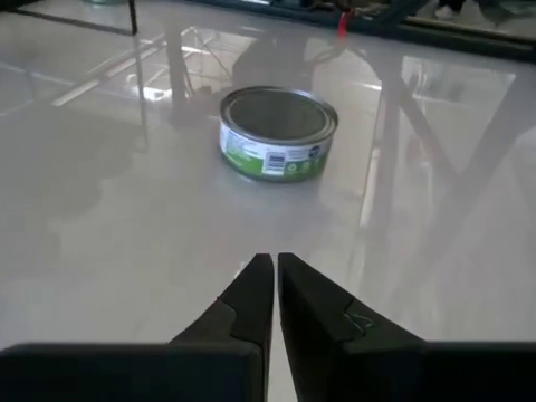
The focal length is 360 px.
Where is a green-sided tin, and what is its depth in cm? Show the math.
Pixel: (279, 123)
Edge pixels: (221, 126), (331, 142)
Apparent size = sqrt((331 - 221)^2 + (142 - 126)^2) = 111 px
True size: about 7.7 cm
Depth = focal length * true size / apparent size = 360 * 7.7 / 111 = 25.0 cm
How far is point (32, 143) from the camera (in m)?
0.27
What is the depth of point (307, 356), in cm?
7.3
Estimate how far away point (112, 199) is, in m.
0.23
